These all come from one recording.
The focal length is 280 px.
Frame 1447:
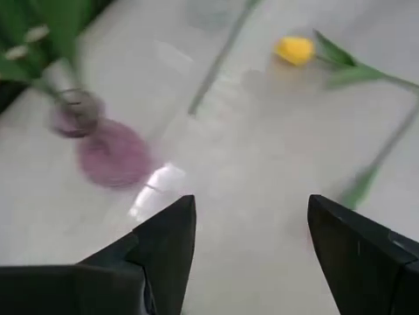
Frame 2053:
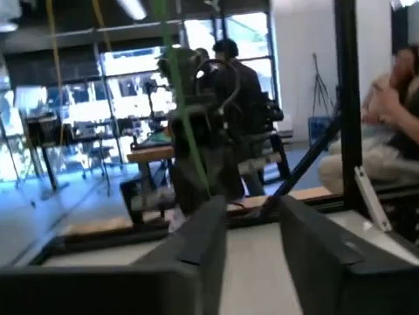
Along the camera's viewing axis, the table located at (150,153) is 200.9 cm out.
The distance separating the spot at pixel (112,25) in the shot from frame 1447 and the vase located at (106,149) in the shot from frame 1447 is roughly 17.1 cm.
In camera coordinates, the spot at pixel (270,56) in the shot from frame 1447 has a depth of 39.7 cm.
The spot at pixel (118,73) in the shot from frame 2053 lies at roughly 454.4 cm from the camera.
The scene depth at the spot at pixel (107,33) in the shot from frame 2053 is 441.4 cm.
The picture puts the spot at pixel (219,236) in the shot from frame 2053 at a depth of 8.2 cm.
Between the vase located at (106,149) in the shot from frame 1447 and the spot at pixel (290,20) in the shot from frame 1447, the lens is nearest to the vase located at (106,149) in the shot from frame 1447.
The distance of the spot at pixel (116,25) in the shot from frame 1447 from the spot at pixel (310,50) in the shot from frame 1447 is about 25.9 cm.
